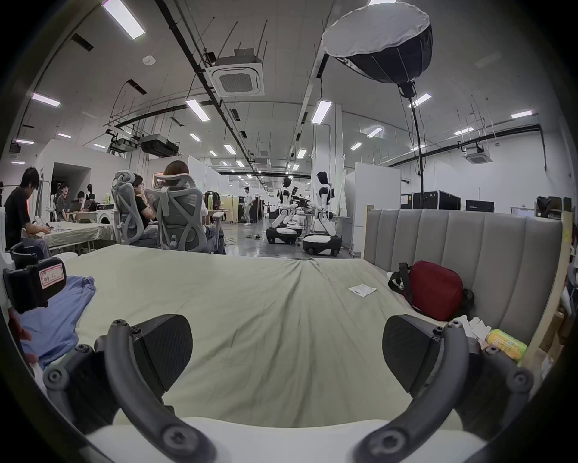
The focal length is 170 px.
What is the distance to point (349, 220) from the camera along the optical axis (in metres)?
3.32

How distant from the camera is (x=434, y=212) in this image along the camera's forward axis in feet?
1.74

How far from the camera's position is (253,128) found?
6.63m

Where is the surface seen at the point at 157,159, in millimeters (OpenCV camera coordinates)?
(-5549, -3060, 5441)

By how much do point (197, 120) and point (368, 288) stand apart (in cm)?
774.5

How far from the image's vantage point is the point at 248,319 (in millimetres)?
423

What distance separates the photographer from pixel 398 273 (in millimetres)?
578

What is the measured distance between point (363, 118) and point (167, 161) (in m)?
8.37

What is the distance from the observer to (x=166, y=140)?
4895 mm

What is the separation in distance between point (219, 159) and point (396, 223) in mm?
8252

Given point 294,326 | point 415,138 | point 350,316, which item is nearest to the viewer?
point 294,326

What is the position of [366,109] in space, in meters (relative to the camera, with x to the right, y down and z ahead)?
(2.961, -4.638, 5.026)

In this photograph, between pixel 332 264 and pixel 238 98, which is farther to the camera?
pixel 238 98

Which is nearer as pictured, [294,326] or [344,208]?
[294,326]

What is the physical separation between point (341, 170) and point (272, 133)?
15.827ft

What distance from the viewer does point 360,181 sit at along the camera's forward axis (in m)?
2.90

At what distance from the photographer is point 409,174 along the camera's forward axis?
6.13 metres

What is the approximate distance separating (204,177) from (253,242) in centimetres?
488.4

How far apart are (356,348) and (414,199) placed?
4532mm

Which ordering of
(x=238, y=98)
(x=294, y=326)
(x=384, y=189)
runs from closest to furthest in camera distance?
(x=294, y=326) < (x=384, y=189) < (x=238, y=98)

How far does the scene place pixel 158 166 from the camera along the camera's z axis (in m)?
5.50

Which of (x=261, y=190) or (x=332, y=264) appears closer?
(x=332, y=264)

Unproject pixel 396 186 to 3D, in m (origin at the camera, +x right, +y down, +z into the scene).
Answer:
(2.073, -0.867, 2.821)
